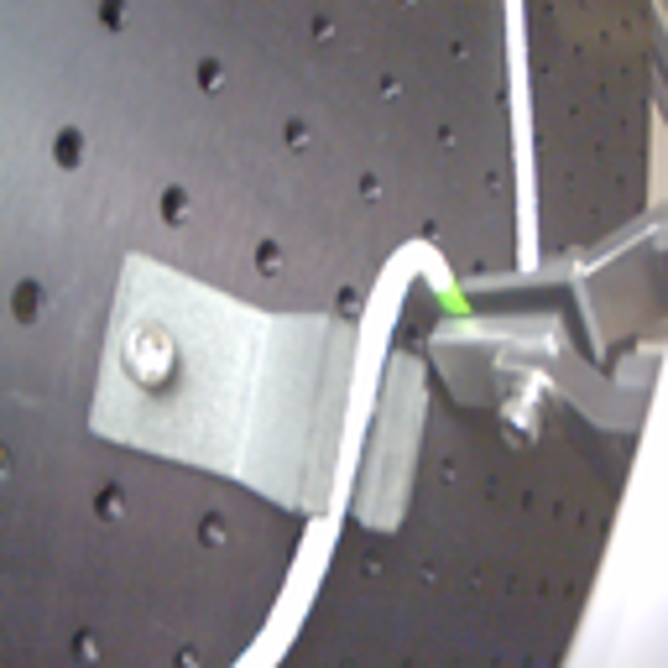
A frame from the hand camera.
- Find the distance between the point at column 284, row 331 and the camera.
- 11.4 cm
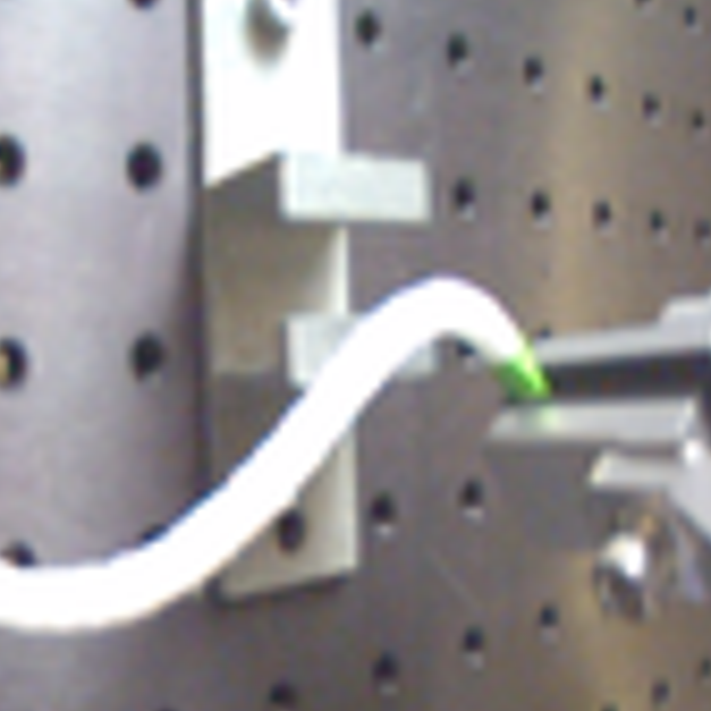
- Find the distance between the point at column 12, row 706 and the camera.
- 12.9 cm
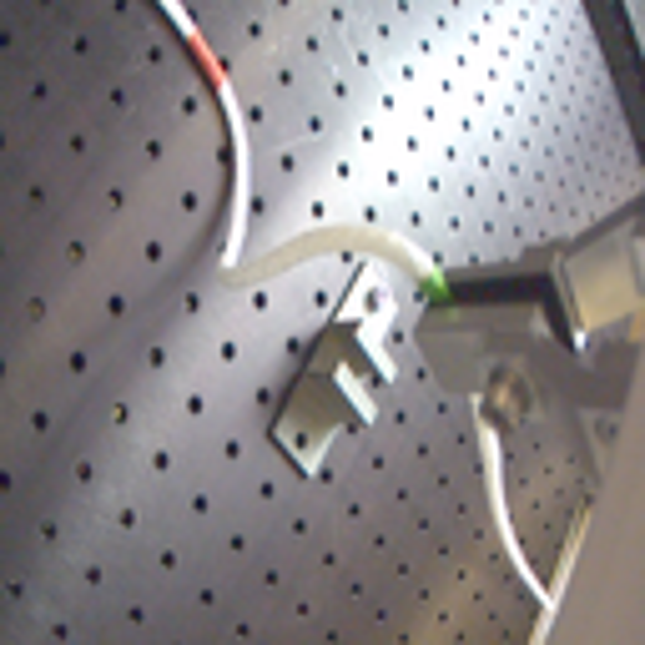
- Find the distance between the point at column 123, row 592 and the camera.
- 20.8 cm
